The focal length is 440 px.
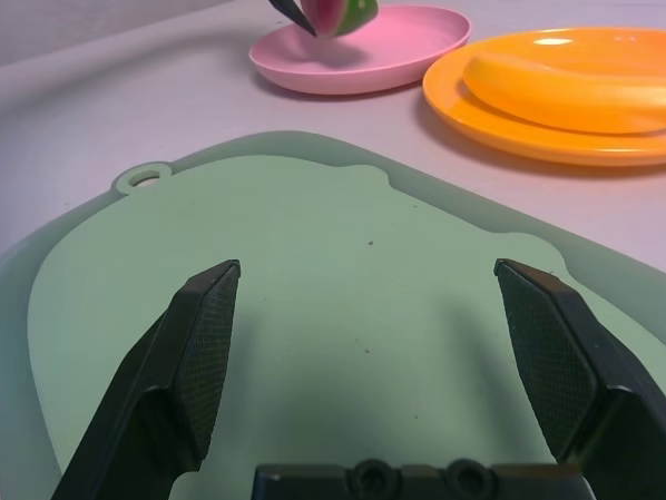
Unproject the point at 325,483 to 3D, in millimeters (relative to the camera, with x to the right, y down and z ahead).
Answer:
(-1, 33, 61)

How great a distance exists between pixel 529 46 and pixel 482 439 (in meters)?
0.324

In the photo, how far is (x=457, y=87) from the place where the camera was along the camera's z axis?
30.5cm

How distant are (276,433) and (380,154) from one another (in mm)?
184

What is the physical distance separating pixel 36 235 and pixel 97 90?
25.1 cm

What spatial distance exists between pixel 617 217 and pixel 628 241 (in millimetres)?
17

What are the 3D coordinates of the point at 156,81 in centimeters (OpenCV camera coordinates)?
(-17.7, -16.8, 43.5)

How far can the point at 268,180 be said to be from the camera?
266 mm

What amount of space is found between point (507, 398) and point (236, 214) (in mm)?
163

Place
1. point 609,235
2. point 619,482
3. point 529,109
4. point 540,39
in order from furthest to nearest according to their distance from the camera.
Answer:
point 540,39 → point 529,109 → point 609,235 → point 619,482

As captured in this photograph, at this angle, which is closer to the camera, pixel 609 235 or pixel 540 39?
pixel 609 235

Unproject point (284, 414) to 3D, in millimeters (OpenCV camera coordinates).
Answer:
(-17, 57, 151)

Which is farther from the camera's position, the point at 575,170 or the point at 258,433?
the point at 575,170

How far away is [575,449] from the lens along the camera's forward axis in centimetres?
8.5

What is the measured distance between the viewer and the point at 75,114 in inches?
15.33

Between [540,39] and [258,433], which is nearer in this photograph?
[258,433]

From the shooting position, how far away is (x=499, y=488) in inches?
2.35

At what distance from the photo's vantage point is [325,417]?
0.490 feet

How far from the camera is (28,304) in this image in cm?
20.5

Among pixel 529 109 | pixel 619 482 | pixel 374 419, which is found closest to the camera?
pixel 619 482

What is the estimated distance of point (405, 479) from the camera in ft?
0.199

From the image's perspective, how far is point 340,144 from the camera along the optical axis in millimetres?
292

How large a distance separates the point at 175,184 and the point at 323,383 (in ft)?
0.573
